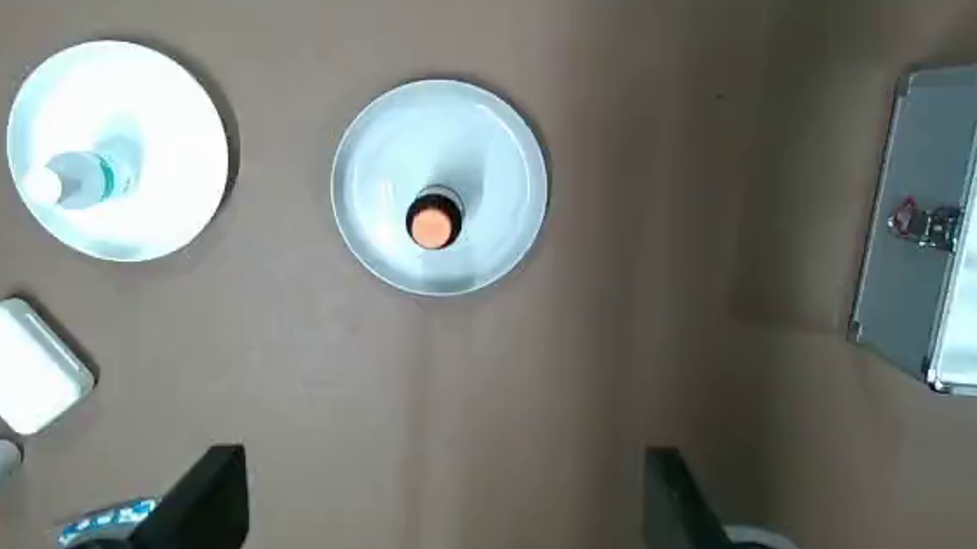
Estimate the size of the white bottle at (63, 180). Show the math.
True size ≈ 8.3 cm
Edges: (23, 180), (131, 180)
Apparent size = 131 - 23 = 108 px
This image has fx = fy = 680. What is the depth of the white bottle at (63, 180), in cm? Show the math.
Depth = focal length · true size / apparent size = 680 · 8.3 / 108 = 52.3 cm
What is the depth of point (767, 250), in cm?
61.2
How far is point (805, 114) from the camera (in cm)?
59.2
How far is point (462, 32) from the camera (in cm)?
57.1
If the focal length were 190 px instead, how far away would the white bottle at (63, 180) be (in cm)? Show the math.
Depth = focal length · true size / apparent size = 190 · 8.3 / 108 = 14.6 cm
